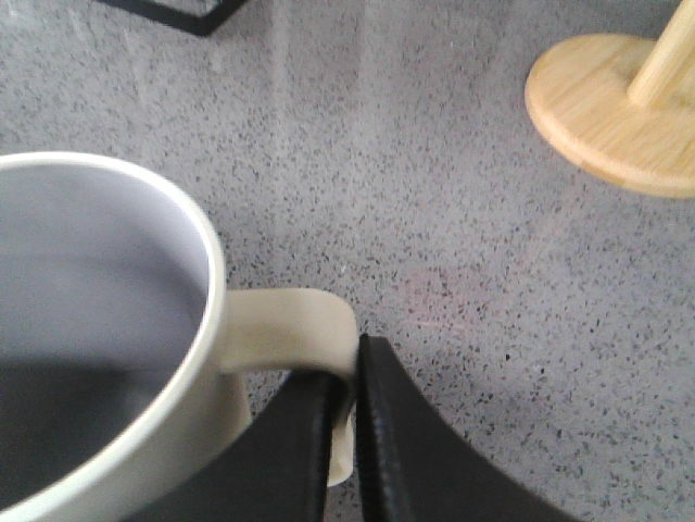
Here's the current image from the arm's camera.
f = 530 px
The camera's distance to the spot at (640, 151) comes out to 11.9 inches.
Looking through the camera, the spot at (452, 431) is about 3.1 inches away.
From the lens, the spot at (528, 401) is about 8.7 inches away.
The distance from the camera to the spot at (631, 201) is 11.4 inches.
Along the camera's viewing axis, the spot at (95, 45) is 12.4 inches out.
